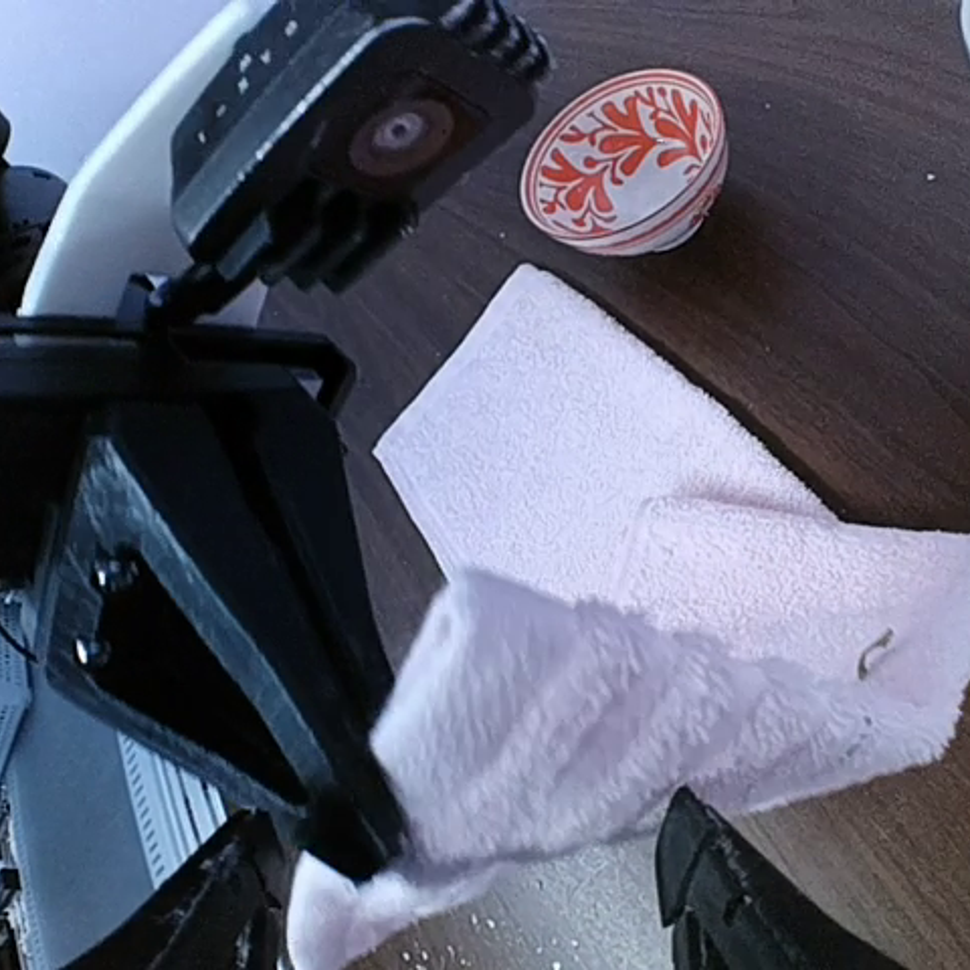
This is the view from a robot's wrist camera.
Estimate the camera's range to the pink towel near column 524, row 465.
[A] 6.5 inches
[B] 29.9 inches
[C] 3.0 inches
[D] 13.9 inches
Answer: [D] 13.9 inches
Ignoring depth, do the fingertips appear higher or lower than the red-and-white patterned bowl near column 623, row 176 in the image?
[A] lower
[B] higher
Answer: [A] lower
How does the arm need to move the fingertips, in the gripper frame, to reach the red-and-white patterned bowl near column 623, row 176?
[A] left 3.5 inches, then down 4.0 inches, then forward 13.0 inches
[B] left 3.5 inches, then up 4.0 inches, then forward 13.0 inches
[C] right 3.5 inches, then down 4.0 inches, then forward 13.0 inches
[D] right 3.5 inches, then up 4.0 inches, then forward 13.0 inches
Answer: [D] right 3.5 inches, then up 4.0 inches, then forward 13.0 inches
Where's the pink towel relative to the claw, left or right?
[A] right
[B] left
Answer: [A] right
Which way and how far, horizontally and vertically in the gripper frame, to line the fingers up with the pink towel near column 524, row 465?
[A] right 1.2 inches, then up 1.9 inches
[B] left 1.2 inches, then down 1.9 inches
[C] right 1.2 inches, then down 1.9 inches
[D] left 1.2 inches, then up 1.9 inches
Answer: [C] right 1.2 inches, then down 1.9 inches
